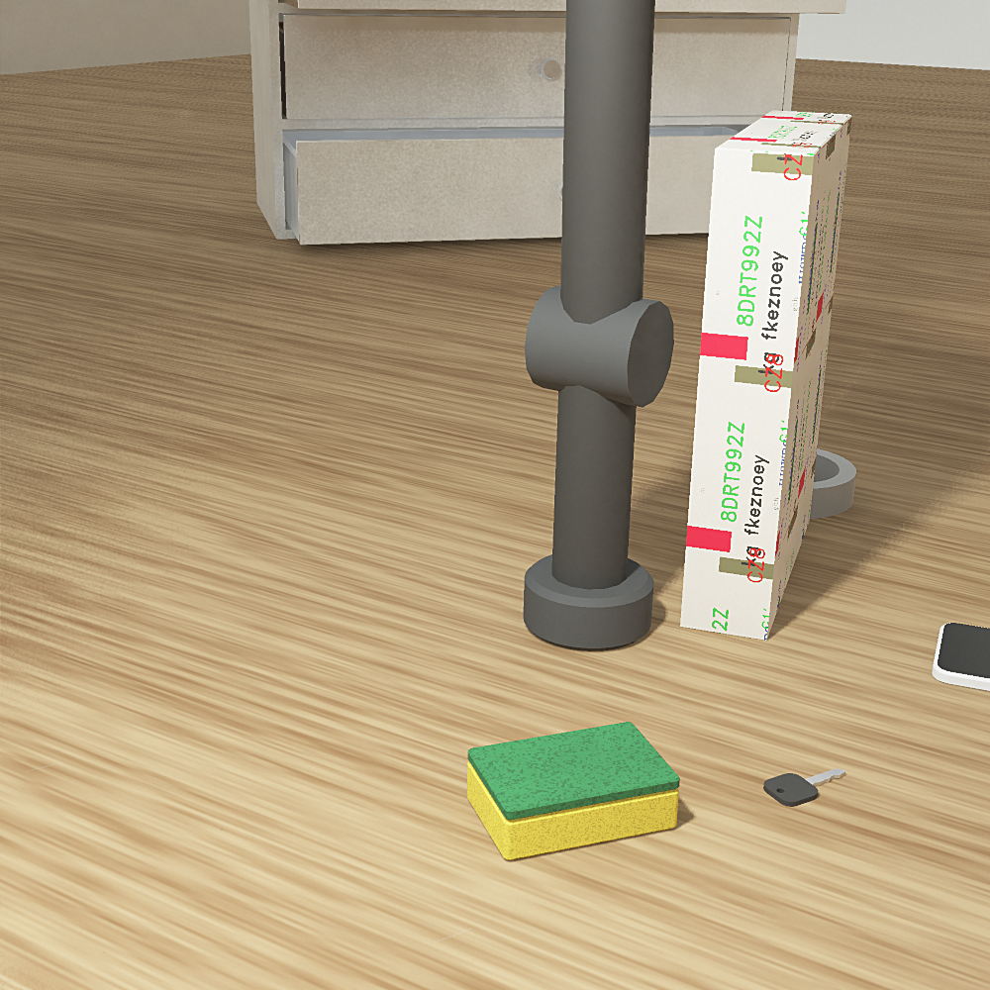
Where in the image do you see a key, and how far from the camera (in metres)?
(798,787), 0.727 metres

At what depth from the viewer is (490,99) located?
2.006m

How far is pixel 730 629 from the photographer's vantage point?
0.890 meters

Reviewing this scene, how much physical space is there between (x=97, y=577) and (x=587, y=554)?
331 mm

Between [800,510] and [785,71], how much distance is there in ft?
4.234

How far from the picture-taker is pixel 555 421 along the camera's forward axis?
1.280 m

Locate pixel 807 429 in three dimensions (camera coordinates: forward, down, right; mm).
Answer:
(955, -44, 207)

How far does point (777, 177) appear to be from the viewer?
0.789 m

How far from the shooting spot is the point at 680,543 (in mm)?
1027

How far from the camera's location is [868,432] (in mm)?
1268

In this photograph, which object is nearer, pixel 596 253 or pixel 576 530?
pixel 596 253

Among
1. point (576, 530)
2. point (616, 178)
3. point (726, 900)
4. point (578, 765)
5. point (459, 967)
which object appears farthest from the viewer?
point (576, 530)

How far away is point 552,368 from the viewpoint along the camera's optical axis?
2.706 ft

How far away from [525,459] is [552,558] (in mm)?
310

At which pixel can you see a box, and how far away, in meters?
(761, 364), 0.827 meters

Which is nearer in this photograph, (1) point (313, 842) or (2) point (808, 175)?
(1) point (313, 842)

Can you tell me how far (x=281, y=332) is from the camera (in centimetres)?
154.7

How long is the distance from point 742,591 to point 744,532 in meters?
0.039

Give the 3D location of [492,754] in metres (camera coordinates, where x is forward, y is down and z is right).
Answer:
(0.701, 0.126, -0.001)
